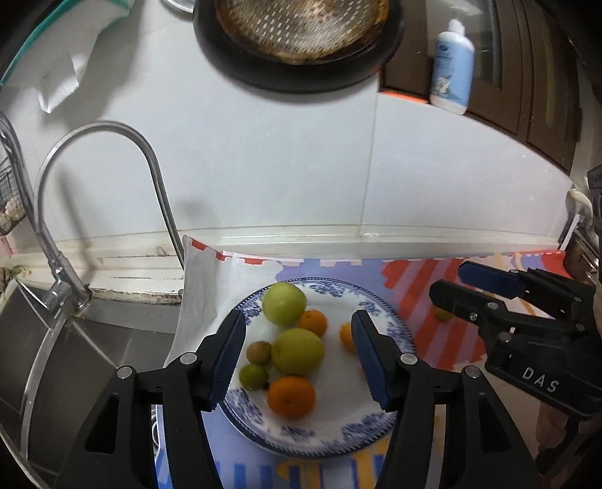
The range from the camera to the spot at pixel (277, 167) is 26.7 cm.
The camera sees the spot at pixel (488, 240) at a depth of 33.7 cm.
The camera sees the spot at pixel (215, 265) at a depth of 27.9 cm.
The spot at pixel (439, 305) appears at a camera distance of 12.4 cm.
